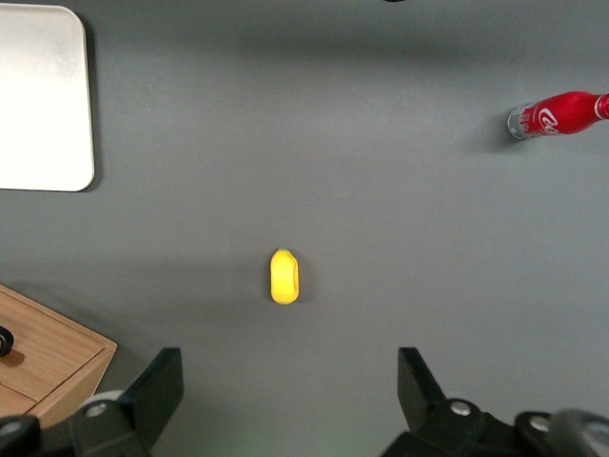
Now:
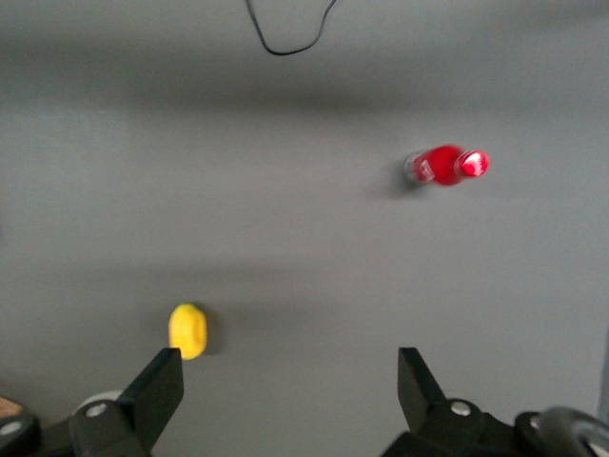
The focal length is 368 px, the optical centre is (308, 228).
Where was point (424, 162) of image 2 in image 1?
[543, 110]
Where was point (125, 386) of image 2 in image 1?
[215, 329]
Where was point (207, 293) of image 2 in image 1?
[302, 241]
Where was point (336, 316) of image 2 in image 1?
[427, 269]
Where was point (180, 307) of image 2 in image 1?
[279, 253]
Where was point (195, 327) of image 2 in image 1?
[294, 272]
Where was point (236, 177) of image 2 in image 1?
[339, 125]
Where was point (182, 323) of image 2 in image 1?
[283, 267]
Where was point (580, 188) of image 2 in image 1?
out of view
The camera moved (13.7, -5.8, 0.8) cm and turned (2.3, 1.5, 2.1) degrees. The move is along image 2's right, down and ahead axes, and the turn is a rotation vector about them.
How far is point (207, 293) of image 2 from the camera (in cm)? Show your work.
Match in image 1: (302, 241)
Lens distortion: small
Corrected for the turn = (302, 241) rotated by (-2.3, -1.5, -2.1) degrees = (293, 256)
Disparity in x = 293 - 207 = 86 px
Pixels from centre = 293 - 308 = -15 px
Depth = (focal length * move right - pixels from centre * move ahead) / disparity = (368 * 13.7 - (-15) * 0.8) / 86 = (5041.6 - (-12)) / 86 = 5053.6 / 86 = 58.8 cm
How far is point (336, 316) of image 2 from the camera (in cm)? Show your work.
Match in image 1: (427, 269)
Lens distortion: small
Corrected for the turn = (427, 269) rotated by (-2.3, -1.5, -2.1) degrees = (419, 279)
Disparity in x = 419 - 336 = 83 px
Pixels from centre = 419 - 308 = 111 px
Depth = (focal length * move right - pixels from centre * move ahead) / disparity = (368 * 13.7 - 111 * 0.8) / 83 = (5041.6 - 88.8) / 83 = 4952.8 / 83 = 59.7 cm
